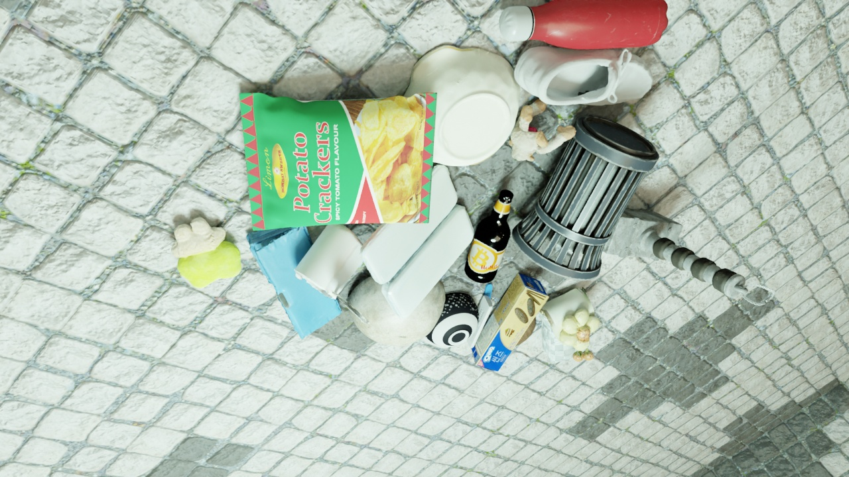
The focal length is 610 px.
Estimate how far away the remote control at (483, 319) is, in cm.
123.0
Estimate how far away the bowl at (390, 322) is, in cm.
107.8
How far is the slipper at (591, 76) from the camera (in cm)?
89.7
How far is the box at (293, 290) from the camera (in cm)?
98.6
